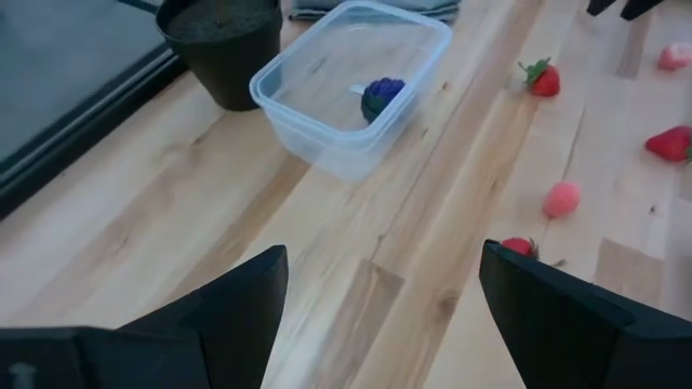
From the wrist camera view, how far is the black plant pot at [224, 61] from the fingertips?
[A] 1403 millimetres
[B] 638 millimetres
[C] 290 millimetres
[C] 290 millimetres

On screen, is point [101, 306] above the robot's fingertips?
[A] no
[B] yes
[A] no

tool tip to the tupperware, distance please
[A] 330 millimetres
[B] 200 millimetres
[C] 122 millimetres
[A] 330 millimetres

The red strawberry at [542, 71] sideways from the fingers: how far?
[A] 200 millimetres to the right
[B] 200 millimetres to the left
[A] 200 millimetres to the right

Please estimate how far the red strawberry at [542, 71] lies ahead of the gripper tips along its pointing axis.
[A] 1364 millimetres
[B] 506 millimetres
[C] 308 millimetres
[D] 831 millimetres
[C] 308 millimetres

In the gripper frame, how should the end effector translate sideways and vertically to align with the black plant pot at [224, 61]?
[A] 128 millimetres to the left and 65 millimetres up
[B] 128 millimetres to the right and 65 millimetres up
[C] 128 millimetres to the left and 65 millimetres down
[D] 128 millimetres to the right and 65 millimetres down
[A] 128 millimetres to the left and 65 millimetres up

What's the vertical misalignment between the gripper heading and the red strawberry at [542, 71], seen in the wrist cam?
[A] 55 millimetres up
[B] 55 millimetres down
[A] 55 millimetres up

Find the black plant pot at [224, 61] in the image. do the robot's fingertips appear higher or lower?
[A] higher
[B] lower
[B] lower

